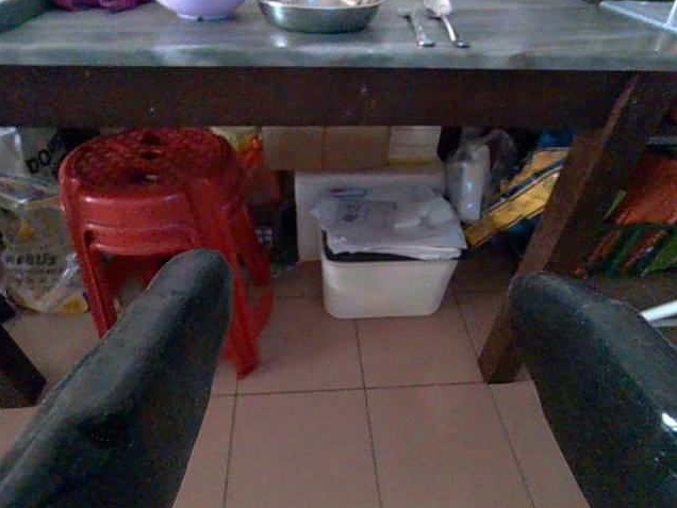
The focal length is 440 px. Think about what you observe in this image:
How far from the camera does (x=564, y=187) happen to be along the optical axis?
633mm

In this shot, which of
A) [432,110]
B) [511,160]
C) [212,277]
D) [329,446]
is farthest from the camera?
[511,160]

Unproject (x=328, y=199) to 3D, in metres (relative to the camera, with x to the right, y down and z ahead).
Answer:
(-0.024, -0.129, 1.005)

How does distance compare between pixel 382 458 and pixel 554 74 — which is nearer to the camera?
pixel 554 74

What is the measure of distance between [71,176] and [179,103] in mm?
350

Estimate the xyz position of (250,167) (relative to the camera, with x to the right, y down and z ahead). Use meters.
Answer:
(-0.217, -0.214, 1.049)

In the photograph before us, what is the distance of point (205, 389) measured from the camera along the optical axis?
8.6 cm

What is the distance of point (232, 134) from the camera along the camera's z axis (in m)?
1.010

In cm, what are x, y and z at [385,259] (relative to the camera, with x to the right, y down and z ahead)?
(10.2, 1.1, 92.2)

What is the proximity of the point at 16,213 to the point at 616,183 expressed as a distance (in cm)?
108.2

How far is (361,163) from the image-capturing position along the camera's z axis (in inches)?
40.95

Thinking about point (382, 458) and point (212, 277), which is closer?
point (212, 277)

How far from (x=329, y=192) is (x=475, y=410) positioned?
1.937ft

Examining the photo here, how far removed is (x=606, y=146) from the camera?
543 mm

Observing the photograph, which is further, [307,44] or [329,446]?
[329,446]

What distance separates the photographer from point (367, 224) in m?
0.939

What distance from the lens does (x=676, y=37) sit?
497mm

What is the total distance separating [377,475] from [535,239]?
1.721 ft

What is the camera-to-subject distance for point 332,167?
1038 mm

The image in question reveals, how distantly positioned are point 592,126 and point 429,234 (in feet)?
1.402

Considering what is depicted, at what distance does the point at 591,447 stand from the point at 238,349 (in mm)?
882

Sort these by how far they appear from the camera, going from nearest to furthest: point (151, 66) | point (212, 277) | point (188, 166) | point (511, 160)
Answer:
point (212, 277) → point (151, 66) → point (188, 166) → point (511, 160)

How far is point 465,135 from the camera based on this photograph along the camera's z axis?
108.4 centimetres
